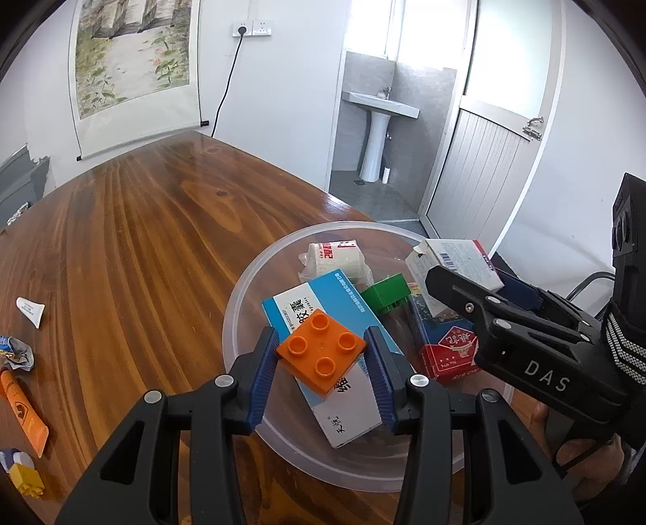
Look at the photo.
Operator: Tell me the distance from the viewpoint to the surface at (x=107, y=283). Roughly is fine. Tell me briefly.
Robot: The surface at (x=107, y=283) appears at a camera distance of 19 cm.
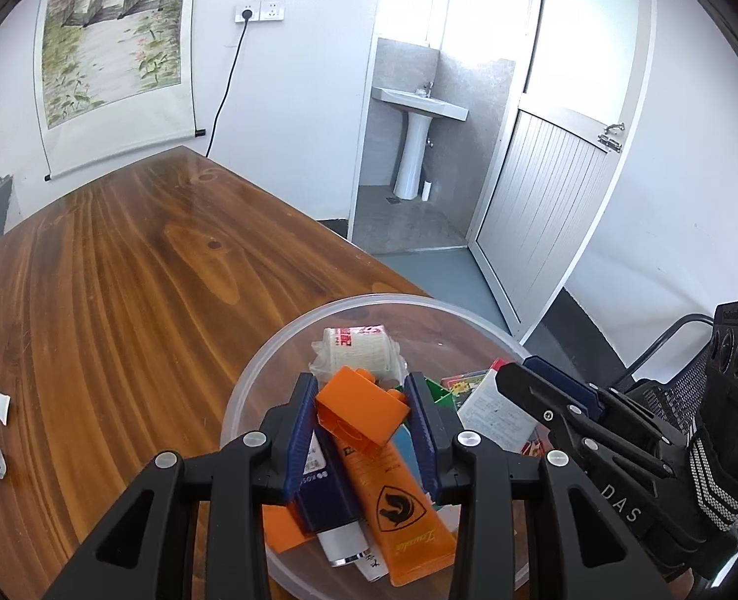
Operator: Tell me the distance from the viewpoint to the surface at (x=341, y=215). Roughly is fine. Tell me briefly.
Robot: The surface at (x=341, y=215) appears at a camera distance of 138 cm.
